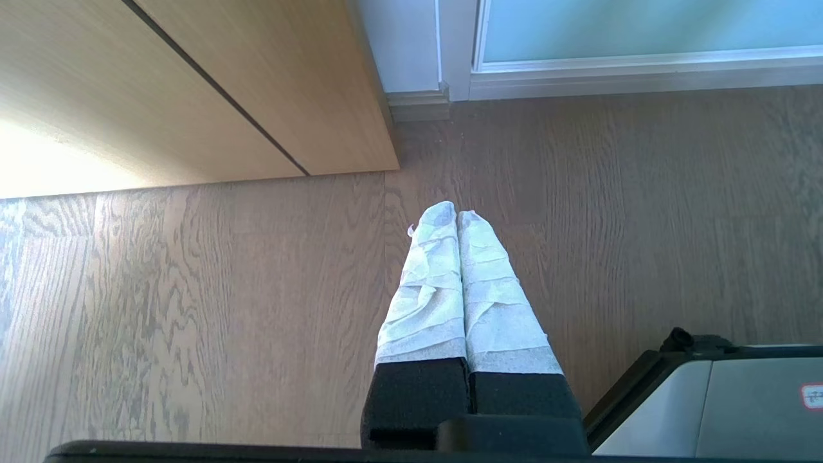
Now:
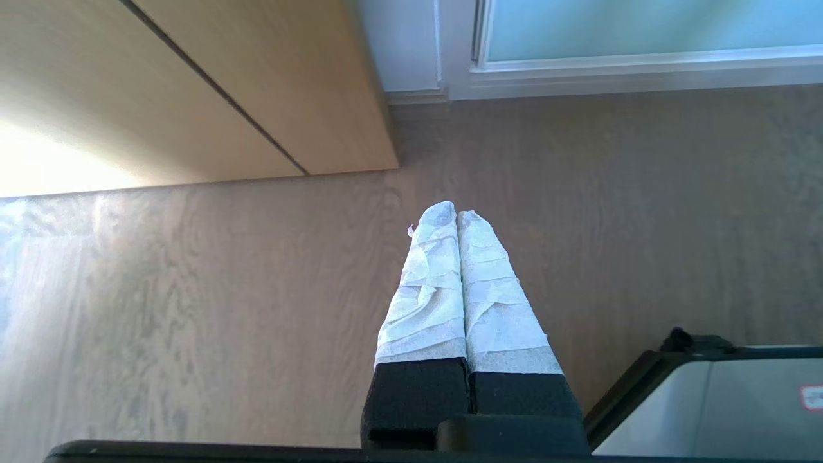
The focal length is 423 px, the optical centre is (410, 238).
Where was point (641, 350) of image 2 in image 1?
[641, 350]
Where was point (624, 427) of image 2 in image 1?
[625, 428]
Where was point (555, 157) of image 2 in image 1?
[555, 157]
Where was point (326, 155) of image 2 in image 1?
[327, 156]
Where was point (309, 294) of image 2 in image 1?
[310, 295]
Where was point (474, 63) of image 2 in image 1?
[473, 64]
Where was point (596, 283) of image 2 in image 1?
[596, 284]
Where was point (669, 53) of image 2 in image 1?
[669, 54]
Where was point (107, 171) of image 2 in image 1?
[108, 172]
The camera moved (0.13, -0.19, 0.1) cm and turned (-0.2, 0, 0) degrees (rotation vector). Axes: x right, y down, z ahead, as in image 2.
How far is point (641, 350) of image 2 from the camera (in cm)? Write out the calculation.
In image 1: (641, 350)
Lens distortion: small
With the camera's turn undone = (641, 350) rotated by (0.2, 0, 0) degrees = (641, 348)
Disparity in y = 348 - 350 = -2 px, too small to triangulate
Estimated depth: about 65.2 cm
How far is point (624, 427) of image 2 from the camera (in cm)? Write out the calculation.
In image 1: (625, 428)
Lens distortion: small
With the camera's turn undone = (625, 428) rotated by (0.2, 0, 0) degrees = (625, 426)
Disparity in x = 625 - 624 = 1 px, too small to triangulate
Estimated depth: about 40.9 cm
